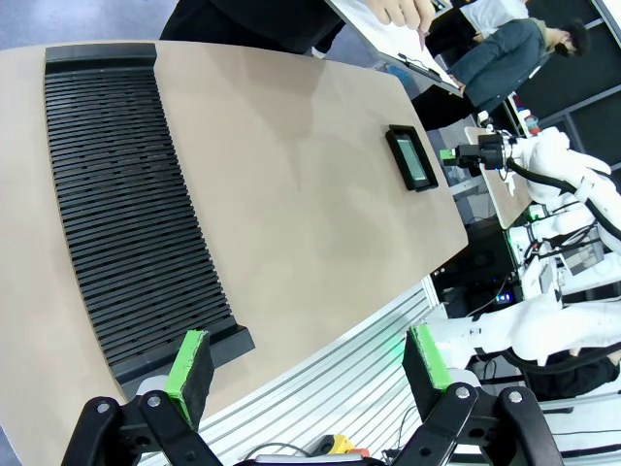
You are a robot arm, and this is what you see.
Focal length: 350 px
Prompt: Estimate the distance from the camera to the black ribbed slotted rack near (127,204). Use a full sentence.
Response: The range from the camera to the black ribbed slotted rack near (127,204) is 0.401 m.

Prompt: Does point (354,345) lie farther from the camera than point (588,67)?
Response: nope

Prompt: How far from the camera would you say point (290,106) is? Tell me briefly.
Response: Point (290,106) is at a depth of 0.677 m.

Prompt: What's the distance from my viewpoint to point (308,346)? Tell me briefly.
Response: The depth of point (308,346) is 0.545 m.

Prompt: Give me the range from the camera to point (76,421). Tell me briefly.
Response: Point (76,421) has a depth from the camera of 0.296 m.

